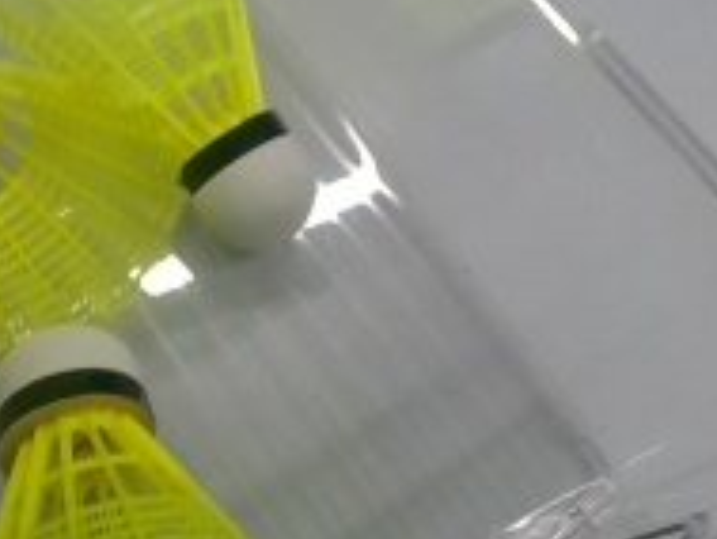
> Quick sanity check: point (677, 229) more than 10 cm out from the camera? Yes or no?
yes
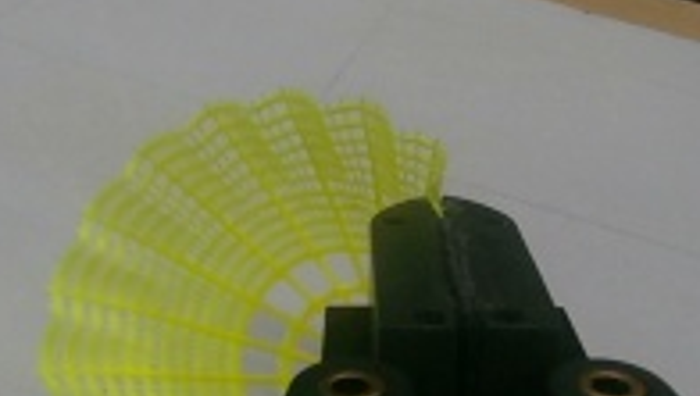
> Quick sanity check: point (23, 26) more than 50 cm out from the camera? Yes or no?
no
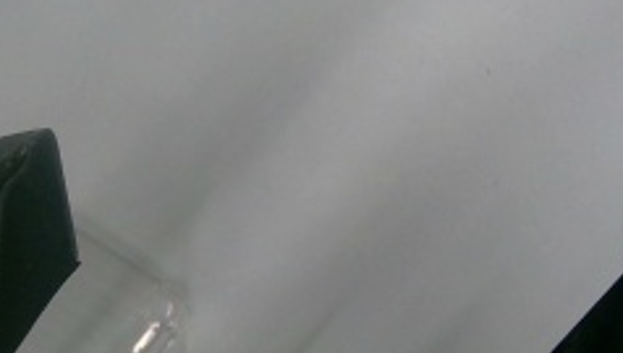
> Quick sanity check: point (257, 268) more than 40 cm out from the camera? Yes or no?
no
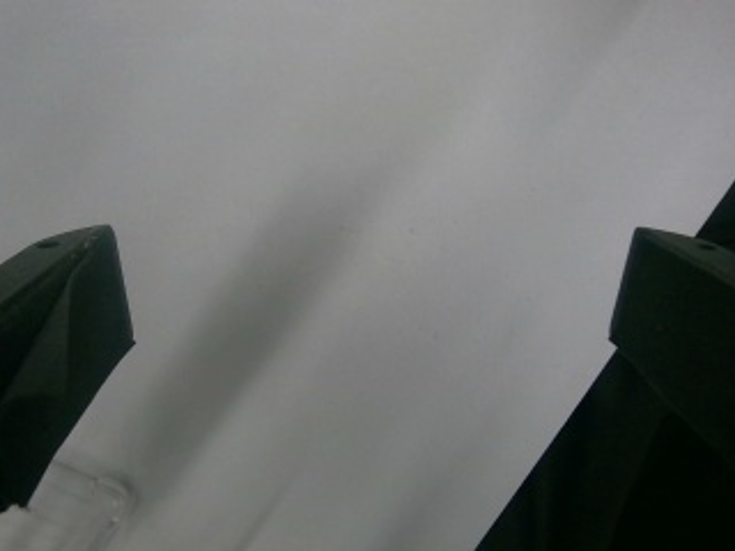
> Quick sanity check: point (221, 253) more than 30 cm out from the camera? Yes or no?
no
